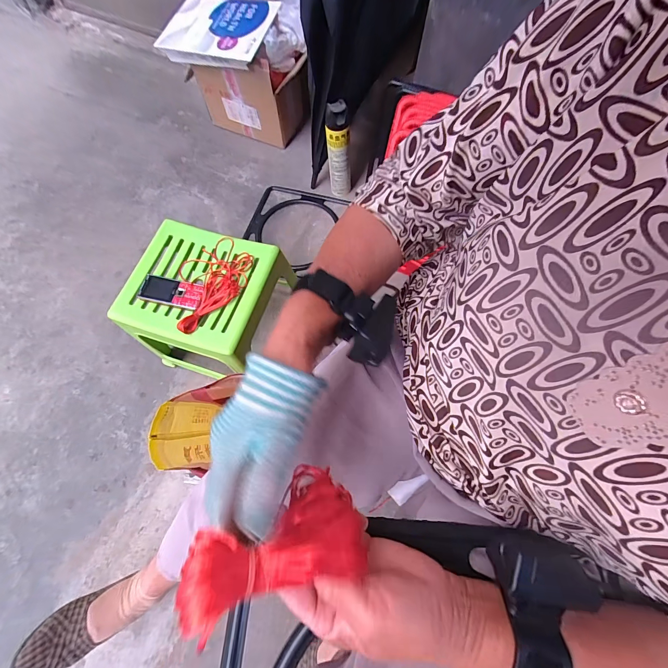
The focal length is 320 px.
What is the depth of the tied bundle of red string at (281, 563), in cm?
20.6
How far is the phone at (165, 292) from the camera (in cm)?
63.1
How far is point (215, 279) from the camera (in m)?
0.63
